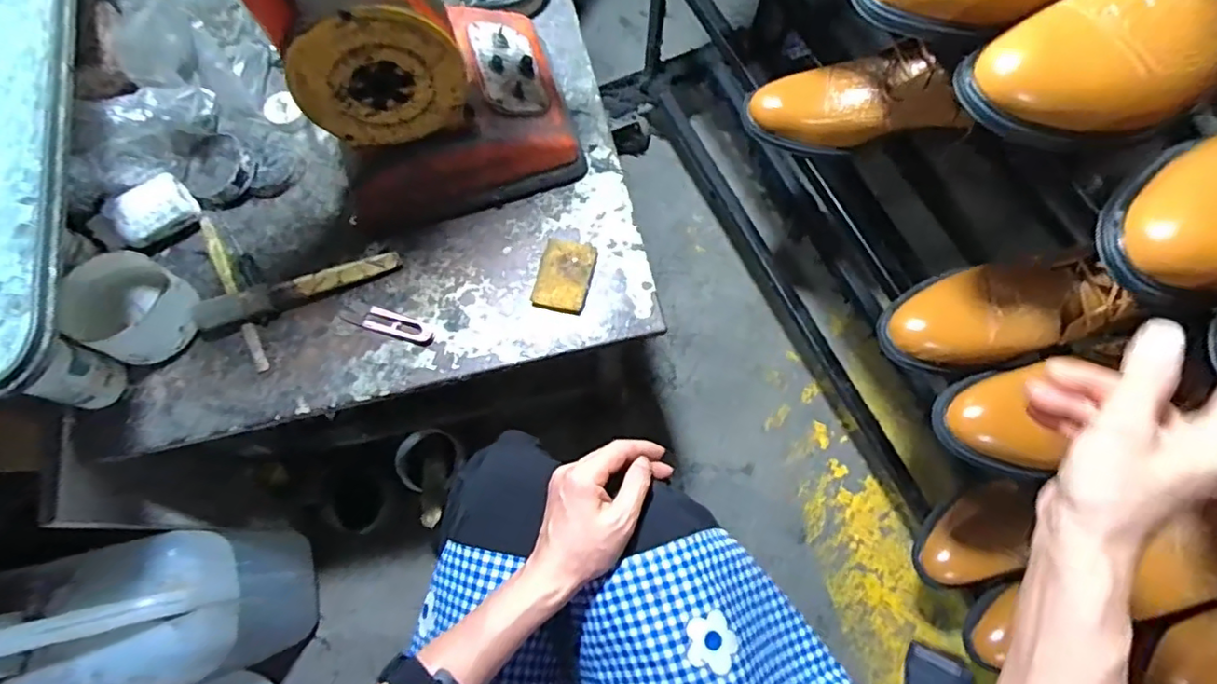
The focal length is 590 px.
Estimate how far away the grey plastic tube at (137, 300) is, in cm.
52.7
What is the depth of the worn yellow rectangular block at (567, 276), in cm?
58.3
